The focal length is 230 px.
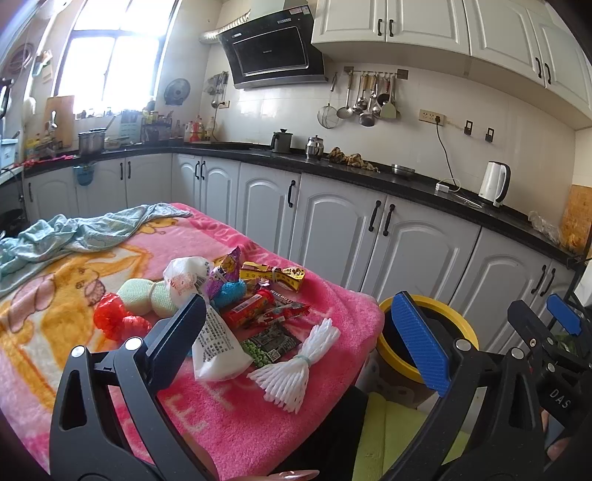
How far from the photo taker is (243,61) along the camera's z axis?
1.44 metres

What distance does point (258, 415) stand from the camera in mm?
185

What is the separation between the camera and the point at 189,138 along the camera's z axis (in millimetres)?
1838

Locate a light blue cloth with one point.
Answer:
[74,232]

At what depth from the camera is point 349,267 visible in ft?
3.23

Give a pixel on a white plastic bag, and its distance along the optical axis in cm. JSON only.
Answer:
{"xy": [217, 344], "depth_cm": 21.2}

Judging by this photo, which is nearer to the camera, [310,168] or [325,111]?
[310,168]

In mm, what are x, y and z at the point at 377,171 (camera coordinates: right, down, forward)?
(457, -355, 1183)

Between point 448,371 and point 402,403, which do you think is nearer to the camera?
point 448,371

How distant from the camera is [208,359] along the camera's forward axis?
7.97 inches

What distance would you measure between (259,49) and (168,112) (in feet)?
3.77

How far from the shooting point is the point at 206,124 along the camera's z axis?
192.8 cm

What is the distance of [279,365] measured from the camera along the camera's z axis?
0.757 ft

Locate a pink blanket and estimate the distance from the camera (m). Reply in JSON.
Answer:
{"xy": [237, 418], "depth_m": 0.177}

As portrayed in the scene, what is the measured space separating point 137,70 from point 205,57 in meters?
0.84

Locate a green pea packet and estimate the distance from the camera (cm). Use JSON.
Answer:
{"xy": [270, 344], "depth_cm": 27.1}

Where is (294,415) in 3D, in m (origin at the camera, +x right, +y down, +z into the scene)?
(-0.001, 0.197, 0.191)

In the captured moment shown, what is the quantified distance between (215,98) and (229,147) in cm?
103.0

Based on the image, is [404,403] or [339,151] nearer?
[404,403]

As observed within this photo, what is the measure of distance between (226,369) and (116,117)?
89.91 inches

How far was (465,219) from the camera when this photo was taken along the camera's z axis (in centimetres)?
64.9

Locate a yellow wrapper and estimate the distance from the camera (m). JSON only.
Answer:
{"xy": [272, 275], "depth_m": 0.417}
